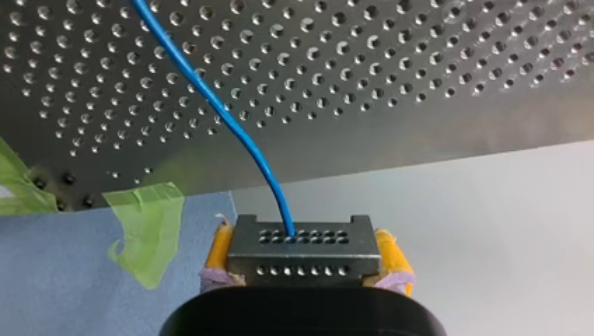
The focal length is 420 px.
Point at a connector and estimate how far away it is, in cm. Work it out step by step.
Pixel: (301, 245)
Endpoints: (229, 249), (378, 249)
Size in the image = 378 - 229 = 149 px
Physical size ≈ 4.0 cm
Depth = focal length · physical size / size in the image = 420 · 4.0 / 149 = 11.3 cm
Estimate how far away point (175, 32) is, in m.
0.275
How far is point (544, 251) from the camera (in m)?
0.711
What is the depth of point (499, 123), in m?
0.323
